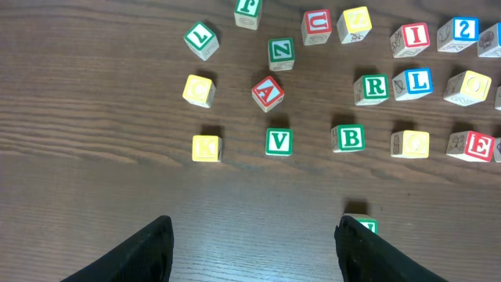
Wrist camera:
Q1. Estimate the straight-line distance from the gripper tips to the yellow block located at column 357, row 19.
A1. About 30.8cm.

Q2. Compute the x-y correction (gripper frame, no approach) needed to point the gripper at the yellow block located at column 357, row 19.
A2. Shift 12.8cm to the right and 7.0cm up.

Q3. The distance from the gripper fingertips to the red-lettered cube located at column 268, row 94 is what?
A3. About 22.8cm.

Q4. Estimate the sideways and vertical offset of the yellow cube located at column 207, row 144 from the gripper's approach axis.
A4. Move the gripper 5.2cm to the left and 6.3cm down.

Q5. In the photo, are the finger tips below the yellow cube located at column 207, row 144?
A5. Yes.

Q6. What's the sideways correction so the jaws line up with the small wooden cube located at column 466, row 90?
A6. Just about 25.1cm to the right.

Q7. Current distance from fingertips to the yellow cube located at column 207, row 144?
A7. I estimate 21.3cm.

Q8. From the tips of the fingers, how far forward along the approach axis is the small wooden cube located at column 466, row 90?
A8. The small wooden cube located at column 466, row 90 is 22.1cm ahead.

